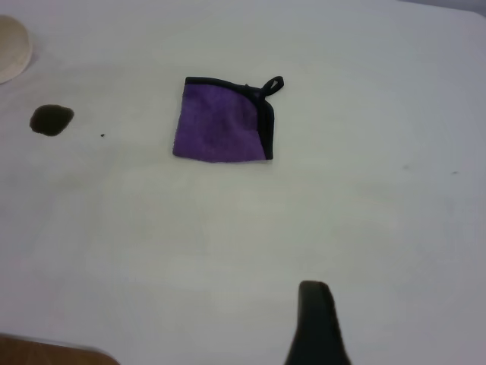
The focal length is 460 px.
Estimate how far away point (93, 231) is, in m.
0.505
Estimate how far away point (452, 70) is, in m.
0.656
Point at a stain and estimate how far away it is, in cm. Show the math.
Pixel: (52, 119)
Edge pixels: (33, 114), (68, 125)
Apparent size = √((68 - 33)² + (125 - 114)²) = 37 px
Actual size ≈ 4.7 cm
Distance = focal length · actual size / apparent size = 460 · 4.7 / 37 = 58.4 cm
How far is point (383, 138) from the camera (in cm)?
58.9
